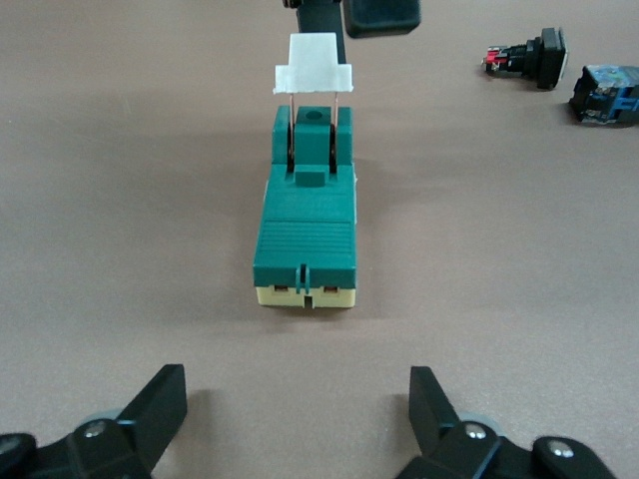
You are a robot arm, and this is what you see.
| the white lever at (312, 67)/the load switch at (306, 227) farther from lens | white lever |
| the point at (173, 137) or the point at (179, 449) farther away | point at (173, 137) |
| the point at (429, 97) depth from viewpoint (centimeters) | 32 |
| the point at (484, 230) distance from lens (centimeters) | 21 |
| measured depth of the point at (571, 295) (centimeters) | 18 |
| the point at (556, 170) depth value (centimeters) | 25 |
